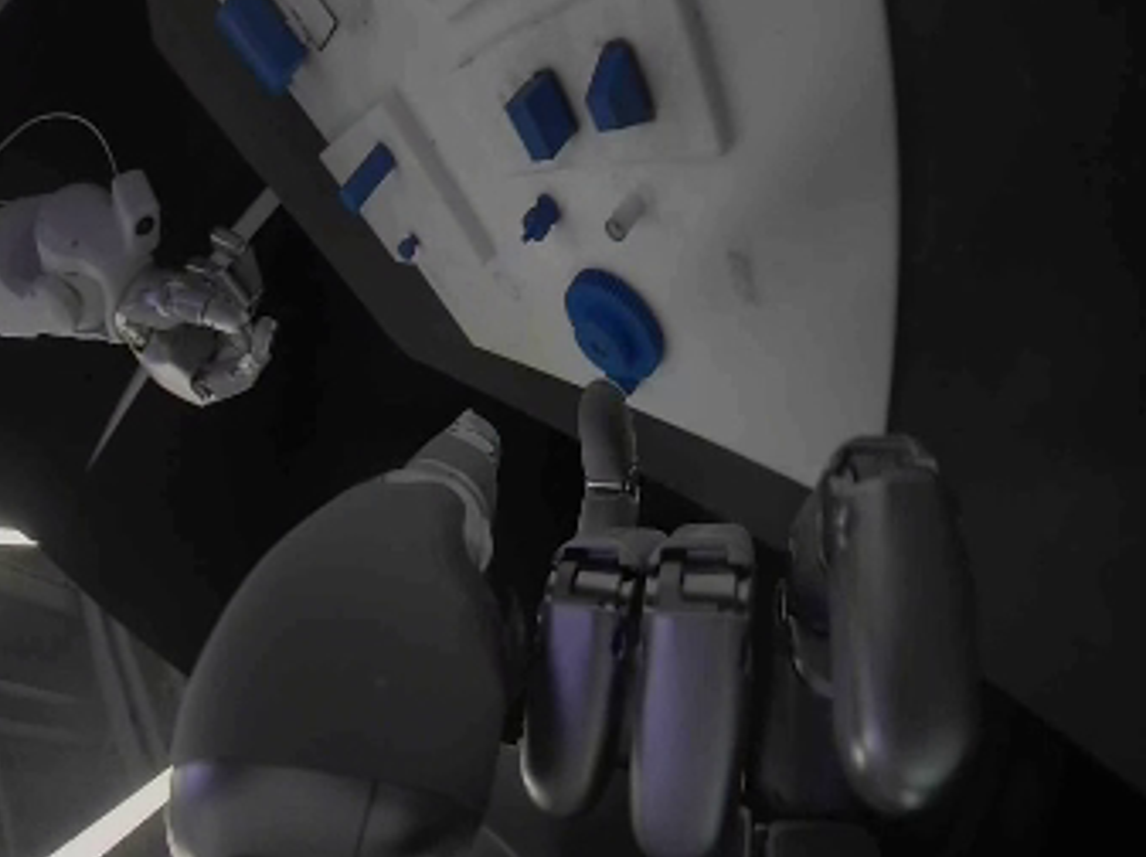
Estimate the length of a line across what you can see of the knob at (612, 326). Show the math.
Actual size ≈ 5.4 cm
Edges: (572, 286), (656, 370)
Size in the image = √((656 - 572)² + (370 - 286)²) = 119 px
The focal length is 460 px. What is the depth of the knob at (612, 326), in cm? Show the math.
Depth = focal length · actual size / size in the image = 460 · 5.4 / 119 = 20.9 cm
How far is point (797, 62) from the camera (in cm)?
8.5
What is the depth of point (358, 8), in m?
0.17
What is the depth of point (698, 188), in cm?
13.9
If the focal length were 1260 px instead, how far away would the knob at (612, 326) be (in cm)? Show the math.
Depth = focal length · actual size / size in the image = 1260 · 5.4 / 119 = 57.2 cm
